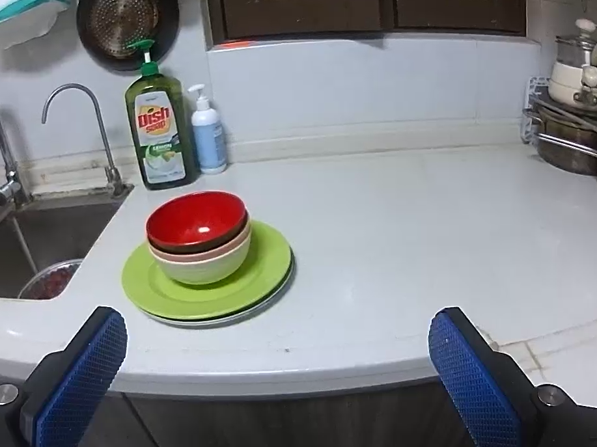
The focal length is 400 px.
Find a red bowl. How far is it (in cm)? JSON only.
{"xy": [193, 223], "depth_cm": 51.0}
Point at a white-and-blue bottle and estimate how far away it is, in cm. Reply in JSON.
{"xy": [208, 132], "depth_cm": 77.7}
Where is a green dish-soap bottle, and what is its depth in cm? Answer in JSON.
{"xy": [161, 132], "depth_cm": 72.2}
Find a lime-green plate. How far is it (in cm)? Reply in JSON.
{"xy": [161, 297], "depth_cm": 45.4}
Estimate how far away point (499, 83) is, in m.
0.794
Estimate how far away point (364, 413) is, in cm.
39.1
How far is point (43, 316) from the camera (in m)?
0.445
